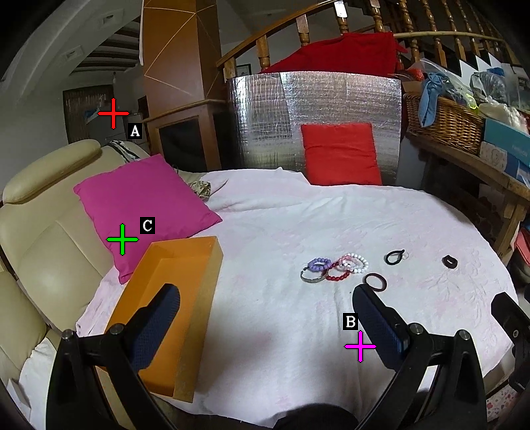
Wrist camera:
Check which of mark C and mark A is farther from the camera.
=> mark A
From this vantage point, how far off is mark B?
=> 27.1cm
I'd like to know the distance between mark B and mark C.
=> 60.5cm
